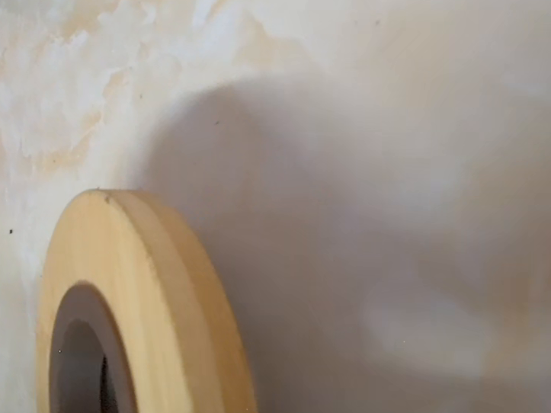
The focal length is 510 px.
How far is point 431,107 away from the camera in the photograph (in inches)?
3.73

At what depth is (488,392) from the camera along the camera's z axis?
0.084 metres

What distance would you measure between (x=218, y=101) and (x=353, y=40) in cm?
4.0

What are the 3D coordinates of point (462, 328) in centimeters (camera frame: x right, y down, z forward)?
(2.9, 1.8, 8.8)

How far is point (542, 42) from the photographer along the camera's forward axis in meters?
0.084

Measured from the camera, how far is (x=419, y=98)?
9.6cm

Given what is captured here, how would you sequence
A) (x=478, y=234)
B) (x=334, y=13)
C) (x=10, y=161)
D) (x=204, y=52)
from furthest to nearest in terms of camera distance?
(x=10, y=161) > (x=204, y=52) > (x=334, y=13) > (x=478, y=234)

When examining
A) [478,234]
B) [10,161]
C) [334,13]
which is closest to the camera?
[478,234]

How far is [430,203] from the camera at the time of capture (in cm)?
9.3

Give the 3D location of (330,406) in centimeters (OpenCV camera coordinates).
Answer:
(1.0, 3.7, 10.3)

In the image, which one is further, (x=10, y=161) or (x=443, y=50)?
(x=10, y=161)

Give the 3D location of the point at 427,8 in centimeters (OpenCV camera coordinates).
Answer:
(2.5, -3.2, 9.7)

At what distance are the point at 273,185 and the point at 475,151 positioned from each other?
43 mm

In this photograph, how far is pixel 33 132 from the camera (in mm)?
219

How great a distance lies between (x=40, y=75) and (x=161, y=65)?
0.323 feet

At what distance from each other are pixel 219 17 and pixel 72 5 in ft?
0.319

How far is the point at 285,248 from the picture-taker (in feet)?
0.374

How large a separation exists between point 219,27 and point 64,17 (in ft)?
0.344

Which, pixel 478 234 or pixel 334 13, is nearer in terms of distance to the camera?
pixel 478 234

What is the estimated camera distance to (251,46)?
0.126 metres

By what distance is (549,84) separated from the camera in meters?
0.083

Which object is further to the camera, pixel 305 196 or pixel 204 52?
pixel 204 52

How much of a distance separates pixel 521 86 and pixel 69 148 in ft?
0.518
